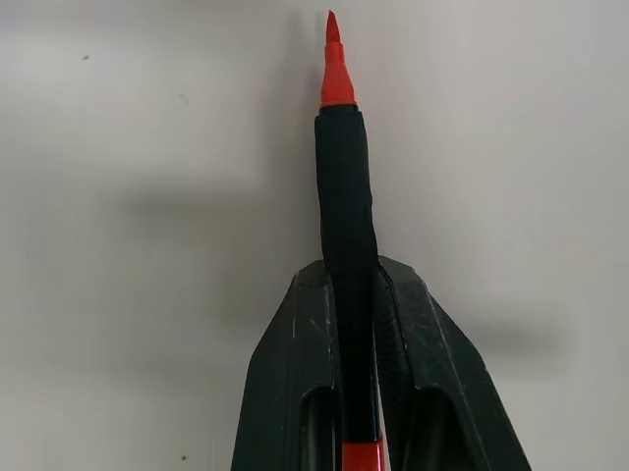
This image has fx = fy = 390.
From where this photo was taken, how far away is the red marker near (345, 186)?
90 mm
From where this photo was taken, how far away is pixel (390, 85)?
102 mm
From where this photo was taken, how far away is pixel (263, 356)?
65 mm
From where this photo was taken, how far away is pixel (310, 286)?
78 mm
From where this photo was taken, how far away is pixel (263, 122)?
102 mm
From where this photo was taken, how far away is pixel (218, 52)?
101 mm
